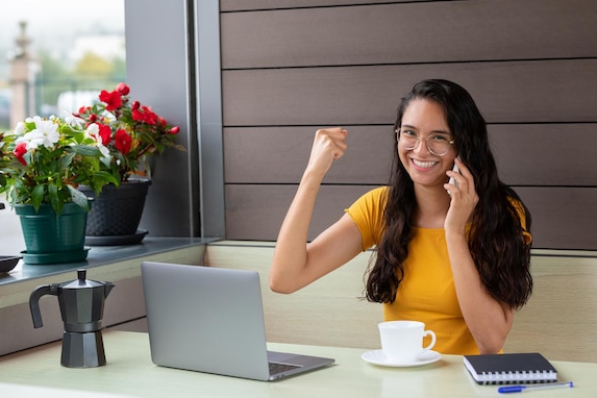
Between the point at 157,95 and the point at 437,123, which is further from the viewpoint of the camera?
the point at 157,95

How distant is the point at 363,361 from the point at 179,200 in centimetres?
143

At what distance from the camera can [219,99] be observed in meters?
3.22

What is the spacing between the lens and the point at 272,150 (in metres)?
3.15

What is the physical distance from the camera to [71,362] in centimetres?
203

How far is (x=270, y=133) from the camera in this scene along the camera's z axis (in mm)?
3154

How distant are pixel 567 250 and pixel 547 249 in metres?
0.06

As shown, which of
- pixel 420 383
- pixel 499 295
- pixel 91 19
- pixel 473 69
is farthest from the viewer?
pixel 91 19

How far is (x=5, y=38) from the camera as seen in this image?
61.6ft

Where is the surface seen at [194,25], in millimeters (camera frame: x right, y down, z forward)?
(-350, -583, 3258)

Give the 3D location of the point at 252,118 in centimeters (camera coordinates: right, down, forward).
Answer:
(-15, -27, 318)

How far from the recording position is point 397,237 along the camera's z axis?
240 cm

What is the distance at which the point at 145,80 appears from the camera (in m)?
3.32

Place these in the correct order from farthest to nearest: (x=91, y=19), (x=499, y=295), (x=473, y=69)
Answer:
(x=91, y=19)
(x=473, y=69)
(x=499, y=295)

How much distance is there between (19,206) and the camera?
8.60ft

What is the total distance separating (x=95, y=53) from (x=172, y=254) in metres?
17.3

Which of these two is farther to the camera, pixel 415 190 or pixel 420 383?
pixel 415 190

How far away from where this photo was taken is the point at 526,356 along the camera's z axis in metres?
1.90

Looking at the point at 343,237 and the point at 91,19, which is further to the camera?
the point at 91,19

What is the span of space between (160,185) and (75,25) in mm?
14225

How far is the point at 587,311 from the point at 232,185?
121 centimetres

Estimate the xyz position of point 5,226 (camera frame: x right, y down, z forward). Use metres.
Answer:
(-0.98, 0.09, 3.23)

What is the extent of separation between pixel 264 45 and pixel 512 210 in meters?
1.11
